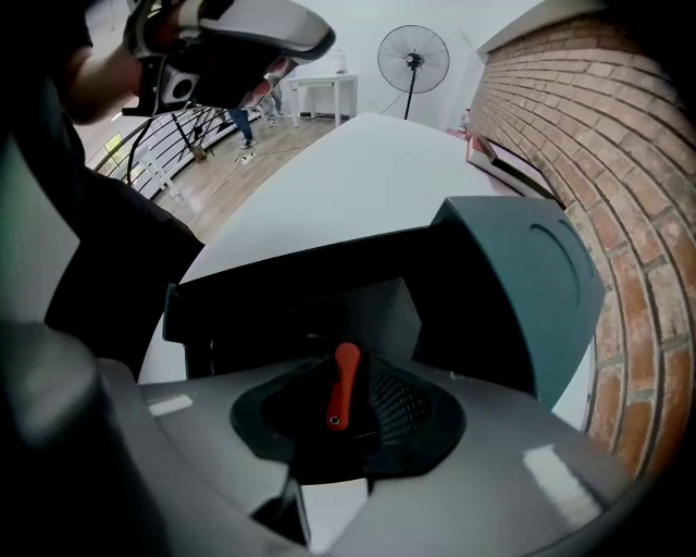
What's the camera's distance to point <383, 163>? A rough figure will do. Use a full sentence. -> Seen from the camera, point <383, 163> lies at a depth of 23 centimeters.
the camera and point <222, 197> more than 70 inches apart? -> no
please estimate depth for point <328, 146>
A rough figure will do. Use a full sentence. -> The distance from the camera to point <328, 146> is 25 centimeters.
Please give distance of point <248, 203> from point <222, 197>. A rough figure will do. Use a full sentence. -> Between point <248, 203> and point <222, 197>, the distance is 152 centimeters.
